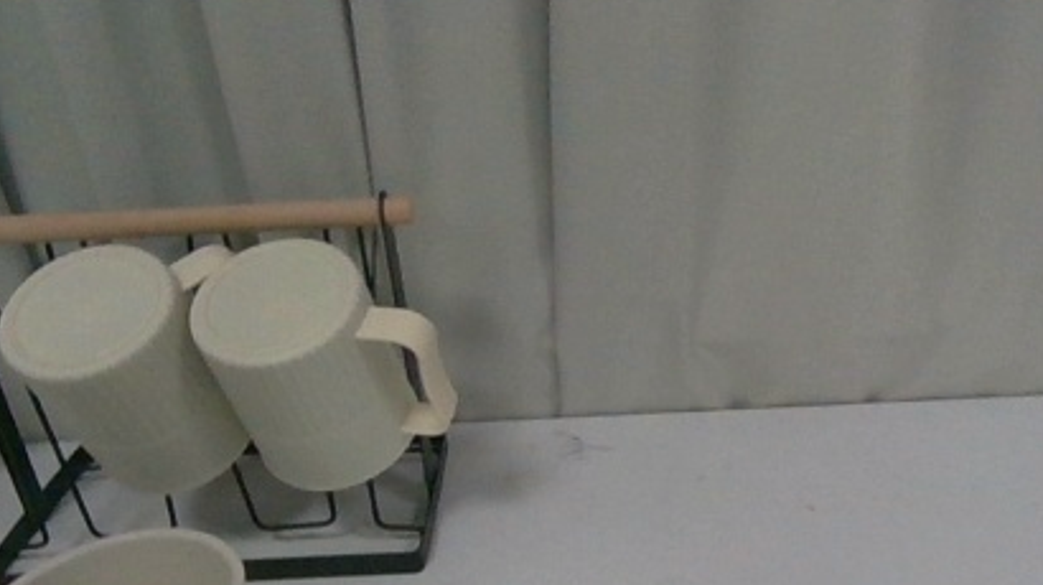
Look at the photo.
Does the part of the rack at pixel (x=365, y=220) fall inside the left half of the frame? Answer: yes
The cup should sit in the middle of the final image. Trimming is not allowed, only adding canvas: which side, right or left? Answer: left
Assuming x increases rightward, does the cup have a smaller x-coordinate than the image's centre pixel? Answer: yes
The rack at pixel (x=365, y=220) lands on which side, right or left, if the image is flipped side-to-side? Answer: right
